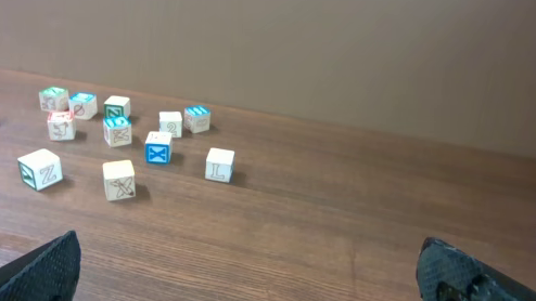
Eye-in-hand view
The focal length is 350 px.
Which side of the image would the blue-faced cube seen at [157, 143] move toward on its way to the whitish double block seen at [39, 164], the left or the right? left
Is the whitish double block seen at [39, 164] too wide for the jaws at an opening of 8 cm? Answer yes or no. no
